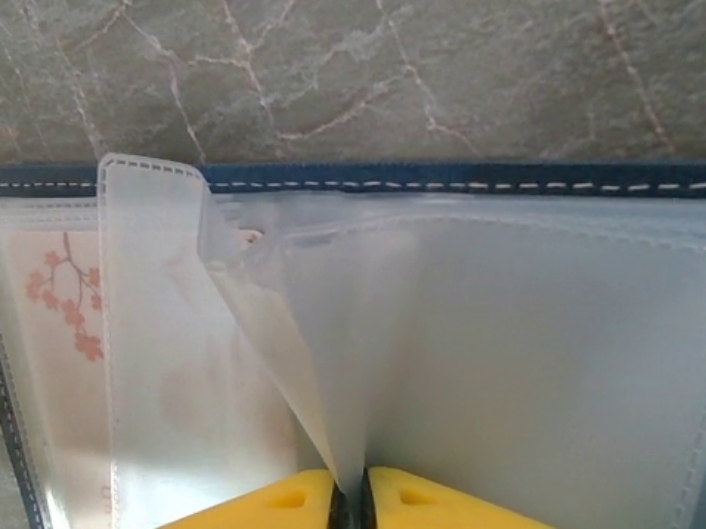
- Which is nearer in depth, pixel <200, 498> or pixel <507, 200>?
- Pixel <507, 200>.
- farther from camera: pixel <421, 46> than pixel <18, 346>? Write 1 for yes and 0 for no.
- 0
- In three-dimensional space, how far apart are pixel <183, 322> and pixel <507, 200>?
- 5.5 centimetres.
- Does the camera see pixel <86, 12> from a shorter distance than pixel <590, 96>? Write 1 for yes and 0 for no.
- 0
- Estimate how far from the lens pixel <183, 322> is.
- 9.5 centimetres.
